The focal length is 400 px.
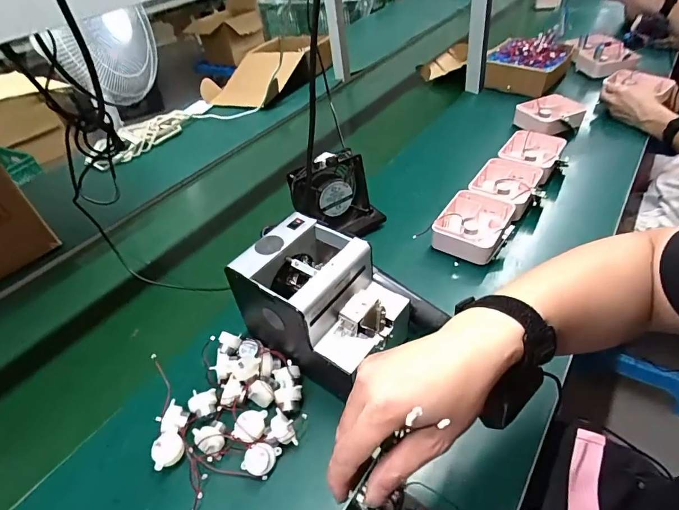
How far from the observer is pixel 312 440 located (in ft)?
1.47

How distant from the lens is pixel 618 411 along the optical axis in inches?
43.13

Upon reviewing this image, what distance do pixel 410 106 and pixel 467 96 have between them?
0.505 feet

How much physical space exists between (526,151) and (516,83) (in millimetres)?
372

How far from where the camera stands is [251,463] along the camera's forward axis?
421 mm

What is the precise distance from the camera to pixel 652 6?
960 mm

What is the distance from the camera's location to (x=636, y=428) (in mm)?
1078

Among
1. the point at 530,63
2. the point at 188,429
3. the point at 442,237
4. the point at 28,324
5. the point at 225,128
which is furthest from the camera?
the point at 225,128

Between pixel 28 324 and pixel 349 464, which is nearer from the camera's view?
pixel 349 464

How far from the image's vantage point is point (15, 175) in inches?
80.97

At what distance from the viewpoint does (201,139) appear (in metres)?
1.16

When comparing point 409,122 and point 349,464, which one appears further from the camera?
point 409,122

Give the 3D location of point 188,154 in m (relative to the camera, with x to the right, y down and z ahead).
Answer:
(-0.432, -0.287, 1.146)

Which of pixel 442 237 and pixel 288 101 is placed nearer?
pixel 442 237

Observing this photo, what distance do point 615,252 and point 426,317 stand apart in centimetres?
22.9

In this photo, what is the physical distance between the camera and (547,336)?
29.5 centimetres

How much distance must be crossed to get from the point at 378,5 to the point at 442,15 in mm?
642

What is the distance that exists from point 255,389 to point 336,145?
623 mm

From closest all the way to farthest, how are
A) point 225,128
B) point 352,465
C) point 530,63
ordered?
point 352,465
point 530,63
point 225,128

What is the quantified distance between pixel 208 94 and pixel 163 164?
1.211 feet

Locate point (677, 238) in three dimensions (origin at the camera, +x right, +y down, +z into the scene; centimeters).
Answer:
(27.4, -1.3, 32.4)

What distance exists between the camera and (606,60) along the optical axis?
1.04 meters

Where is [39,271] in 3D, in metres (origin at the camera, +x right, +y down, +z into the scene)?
(-0.549, 0.030, 0.731)
